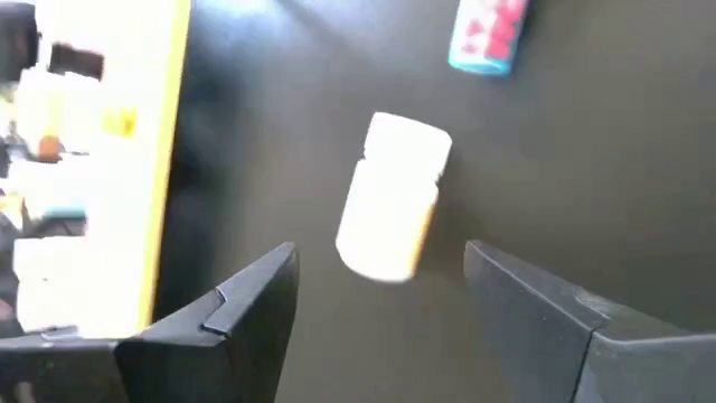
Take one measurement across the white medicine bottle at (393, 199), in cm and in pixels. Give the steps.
True size ≈ 3.7 cm
Edge pixels: (349, 187), (433, 211)
Size in the image = √((433 - 349)² + (211 - 187)²) = 87 px
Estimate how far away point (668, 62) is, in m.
0.108
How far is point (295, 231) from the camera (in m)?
0.230
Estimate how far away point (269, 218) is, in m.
0.251
